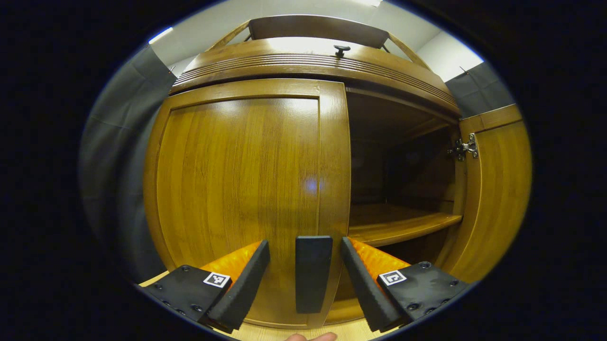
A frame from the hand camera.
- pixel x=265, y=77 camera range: 16 cm
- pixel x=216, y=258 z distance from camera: 13 cm
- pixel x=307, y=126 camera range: 15 cm
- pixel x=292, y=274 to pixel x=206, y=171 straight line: 16 cm
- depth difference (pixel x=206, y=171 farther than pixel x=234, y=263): 5 cm
